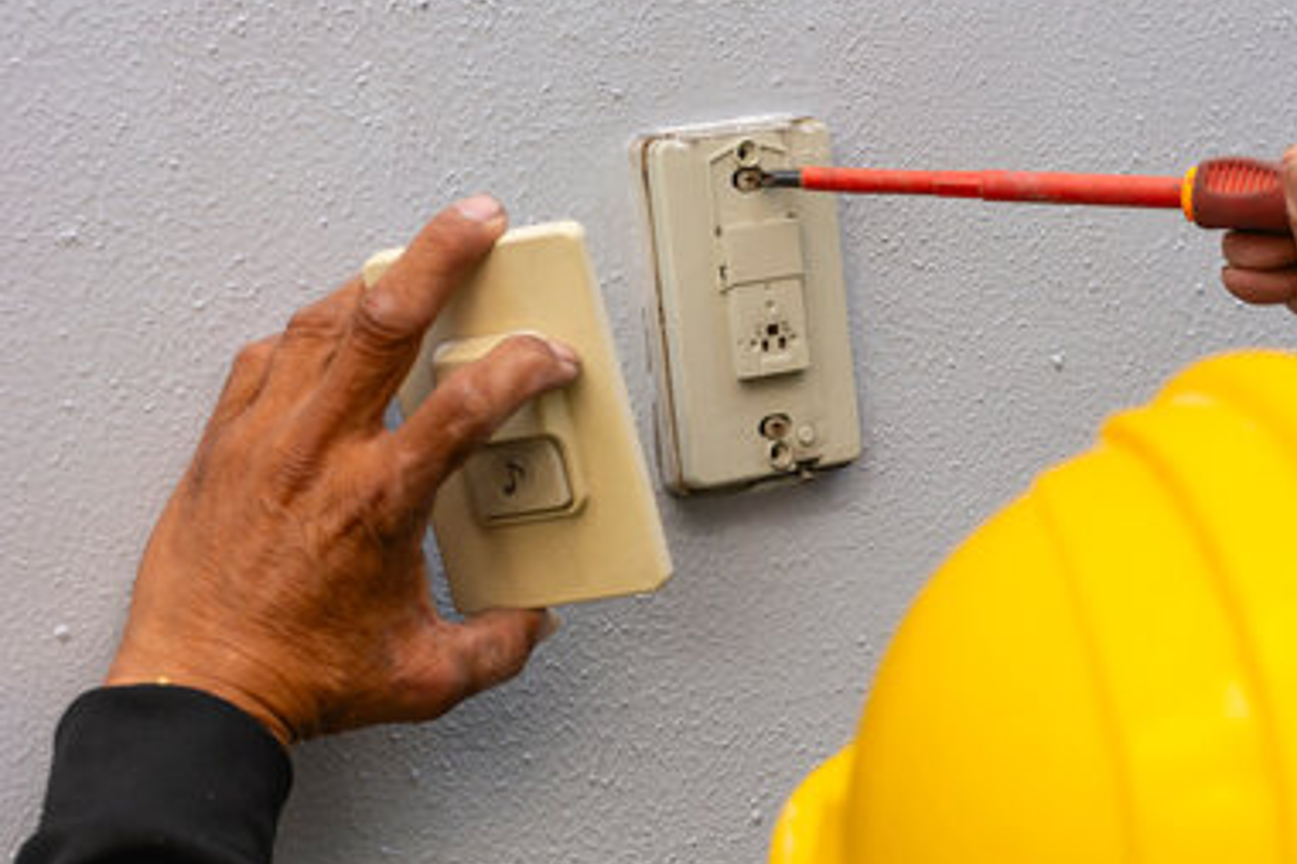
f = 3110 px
object width the red screwdriver shaft ... 9 mm
grip width for the socket faceplate ... 63 mm
approx. length of the socket faceplate ... 118 mm
